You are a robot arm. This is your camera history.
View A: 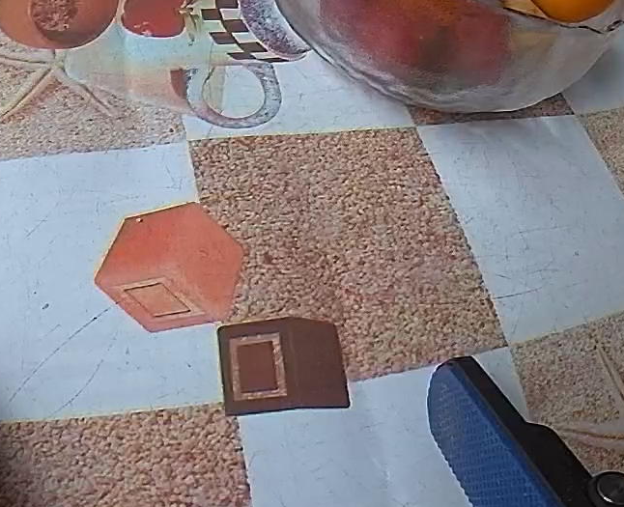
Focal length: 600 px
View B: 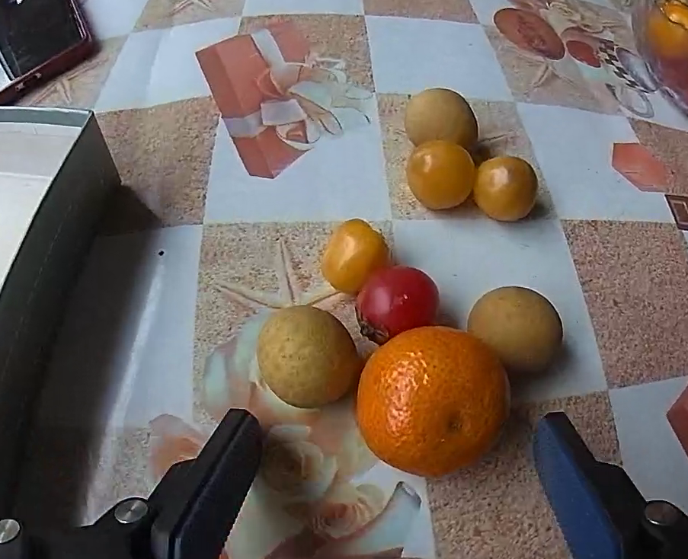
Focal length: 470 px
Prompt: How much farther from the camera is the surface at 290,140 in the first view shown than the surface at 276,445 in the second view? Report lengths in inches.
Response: 1.2 inches

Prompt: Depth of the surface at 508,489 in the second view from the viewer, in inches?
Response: About 4.6 inches

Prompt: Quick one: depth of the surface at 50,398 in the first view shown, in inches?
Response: About 4.2 inches

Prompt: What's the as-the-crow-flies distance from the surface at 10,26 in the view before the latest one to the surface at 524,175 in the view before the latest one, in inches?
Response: About 6.3 inches

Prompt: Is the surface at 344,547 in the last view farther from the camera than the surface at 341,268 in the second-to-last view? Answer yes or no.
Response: No

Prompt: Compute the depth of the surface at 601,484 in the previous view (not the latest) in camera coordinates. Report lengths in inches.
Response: About 3.0 inches

